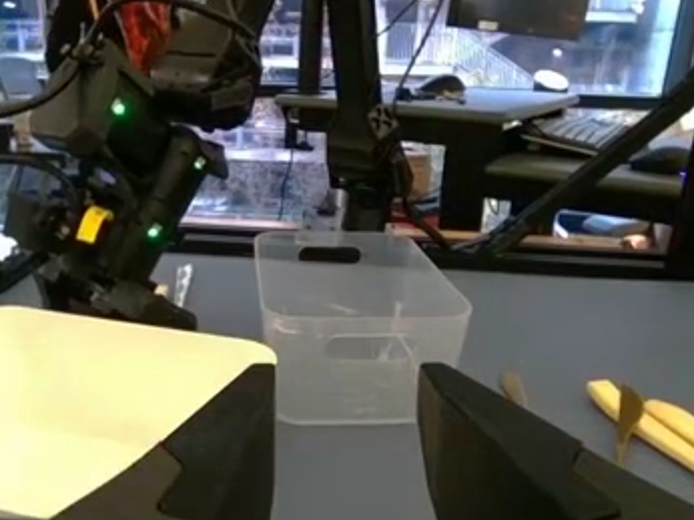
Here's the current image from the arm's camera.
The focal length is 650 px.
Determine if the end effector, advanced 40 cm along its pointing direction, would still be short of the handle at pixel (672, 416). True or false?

False

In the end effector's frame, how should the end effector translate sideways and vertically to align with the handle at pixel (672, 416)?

It's 24.6 cm right and 17.8 cm down.

